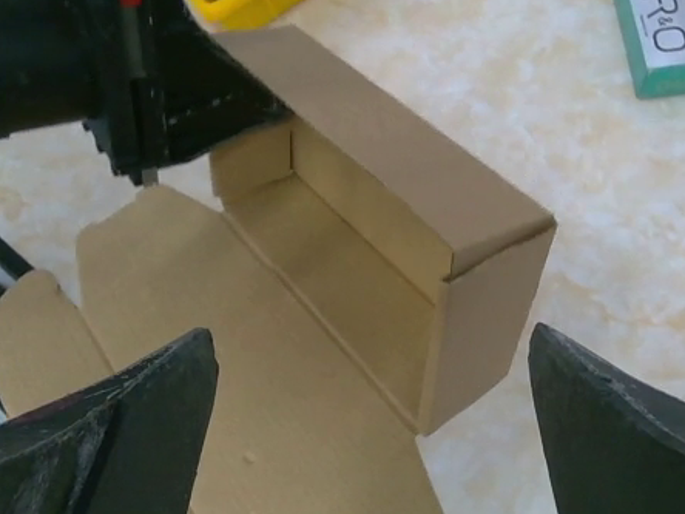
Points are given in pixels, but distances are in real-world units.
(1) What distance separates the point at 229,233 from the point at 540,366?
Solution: 230 mm
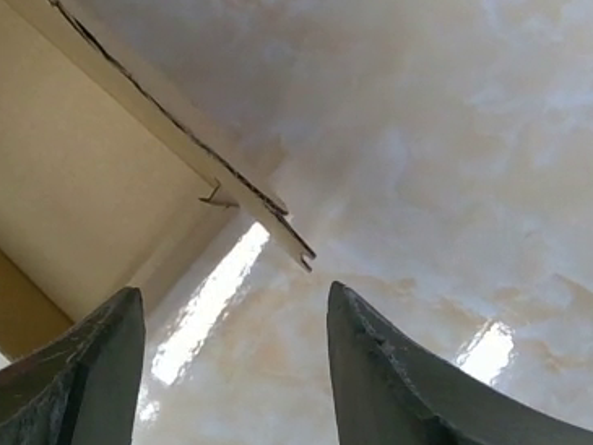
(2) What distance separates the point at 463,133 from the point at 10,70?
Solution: 203 mm
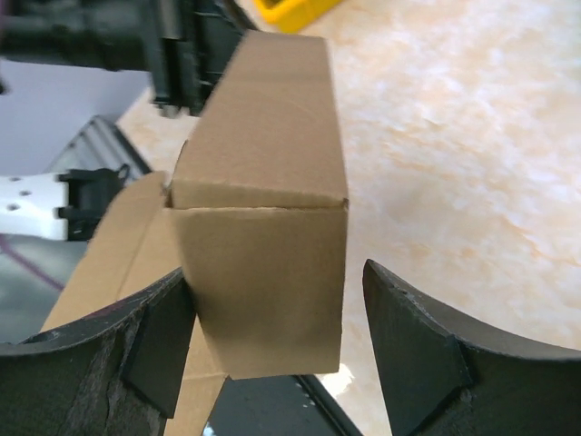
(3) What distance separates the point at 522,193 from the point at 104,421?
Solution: 412 mm
